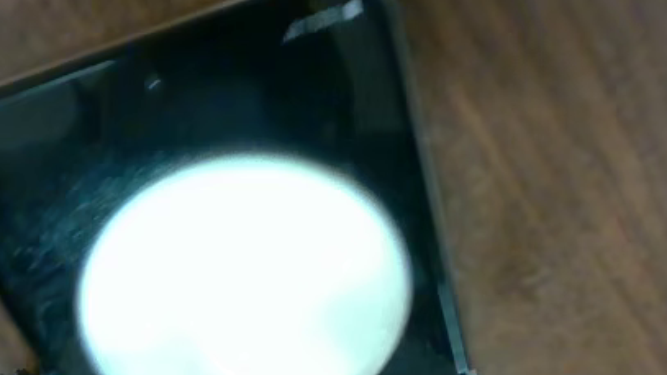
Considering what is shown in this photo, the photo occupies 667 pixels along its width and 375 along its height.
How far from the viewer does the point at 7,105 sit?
0.275 feet

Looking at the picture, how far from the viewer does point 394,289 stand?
107 mm

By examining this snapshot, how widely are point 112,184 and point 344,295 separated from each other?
0.156 ft

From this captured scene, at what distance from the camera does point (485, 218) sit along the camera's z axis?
0.370 feet

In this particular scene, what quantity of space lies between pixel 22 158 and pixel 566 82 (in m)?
0.10

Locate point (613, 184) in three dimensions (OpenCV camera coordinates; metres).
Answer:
(0.060, 0.000, 0.118)

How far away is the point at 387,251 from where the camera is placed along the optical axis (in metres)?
0.10

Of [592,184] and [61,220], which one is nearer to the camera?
[61,220]

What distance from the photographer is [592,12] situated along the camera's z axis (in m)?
0.10

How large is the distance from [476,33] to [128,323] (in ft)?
0.27

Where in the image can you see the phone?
(220, 239)

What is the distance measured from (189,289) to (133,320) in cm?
1.2

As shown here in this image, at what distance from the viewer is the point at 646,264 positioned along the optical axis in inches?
5.00

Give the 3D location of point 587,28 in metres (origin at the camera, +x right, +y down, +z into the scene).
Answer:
(0.048, -0.030, 0.106)

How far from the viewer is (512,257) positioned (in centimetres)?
11.7

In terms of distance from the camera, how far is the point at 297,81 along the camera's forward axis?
0.09 metres

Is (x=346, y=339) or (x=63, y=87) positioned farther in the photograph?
(x=346, y=339)
